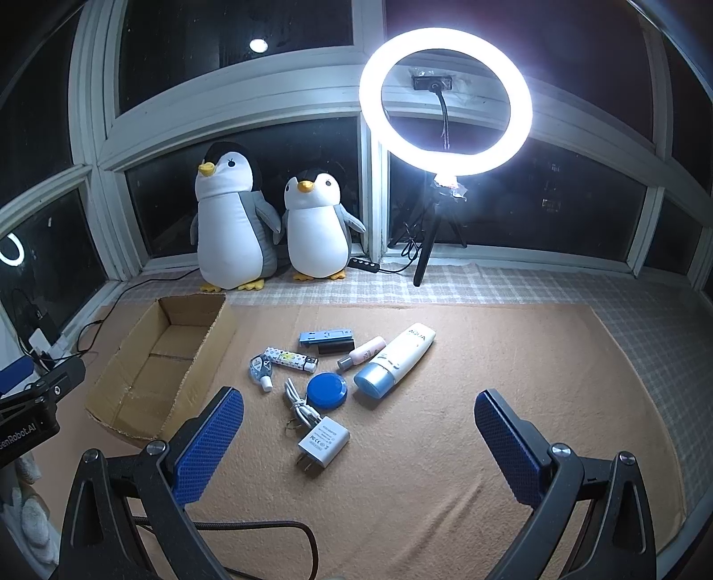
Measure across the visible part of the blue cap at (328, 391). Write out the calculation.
True size ~ 4.9 cm
Edges: (306, 391), (346, 391)
Size in pixels = 346 - 306 = 40 px
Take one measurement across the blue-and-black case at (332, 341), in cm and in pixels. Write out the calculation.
True size ~ 8.4 cm
Edges: (299, 344), (354, 340)
Size in pixels = sqrt((354 - 299)**2 + (344 - 340)**2) = 55 px
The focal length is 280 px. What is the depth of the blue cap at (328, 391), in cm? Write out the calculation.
Distance = focal length * true size / size in pixels = 280 * 4.9 / 40 = 34.3 cm
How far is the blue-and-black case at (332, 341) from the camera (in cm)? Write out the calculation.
Distance = focal length * true size / size in pixels = 280 * 8.4 / 55 = 42.8 cm
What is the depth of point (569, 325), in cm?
41.5
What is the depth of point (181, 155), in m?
0.48
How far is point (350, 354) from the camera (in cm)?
36.5
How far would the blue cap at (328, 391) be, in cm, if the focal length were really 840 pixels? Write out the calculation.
Distance = focal length * true size / size in pixels = 840 * 4.9 / 40 = 102.9 cm
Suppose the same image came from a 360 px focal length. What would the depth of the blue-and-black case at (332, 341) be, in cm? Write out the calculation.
Distance = focal length * true size / size in pixels = 360 * 8.4 / 55 = 55.0 cm
